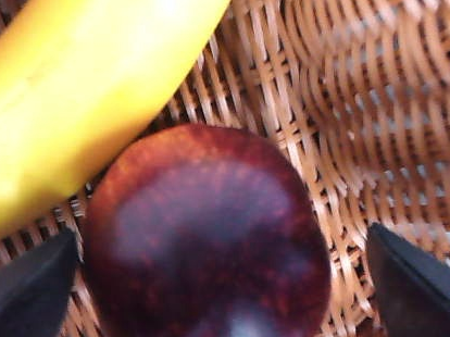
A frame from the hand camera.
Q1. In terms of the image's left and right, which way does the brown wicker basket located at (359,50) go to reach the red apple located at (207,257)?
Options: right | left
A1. left

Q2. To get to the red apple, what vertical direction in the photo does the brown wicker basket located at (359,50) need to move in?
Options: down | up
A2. down

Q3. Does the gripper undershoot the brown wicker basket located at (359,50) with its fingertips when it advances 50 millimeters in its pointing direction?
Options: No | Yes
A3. No

